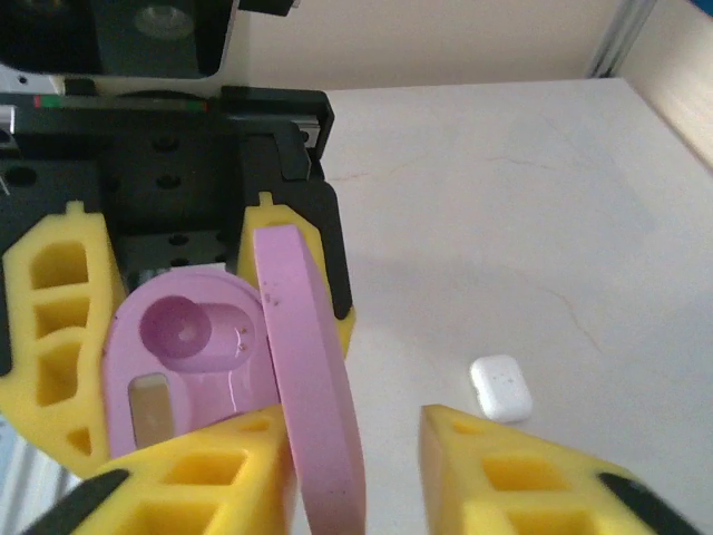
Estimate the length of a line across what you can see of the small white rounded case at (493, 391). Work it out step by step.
True size ≈ 4.5 cm
Endpoints: (477, 397), (524, 381)
Apparent size = √((524 − 477)² + (397 − 381)²) = 50 px
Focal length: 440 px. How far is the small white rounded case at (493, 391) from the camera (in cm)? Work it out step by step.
Depth = focal length × true size ÷ apparent size = 440 × 4.5 ÷ 50 = 39.6 cm
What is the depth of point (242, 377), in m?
0.097
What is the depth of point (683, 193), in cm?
56.6
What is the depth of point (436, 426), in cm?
8.0
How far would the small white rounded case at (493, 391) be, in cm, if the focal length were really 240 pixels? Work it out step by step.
Depth = focal length × true size ÷ apparent size = 240 × 4.5 ÷ 50 = 21.6 cm
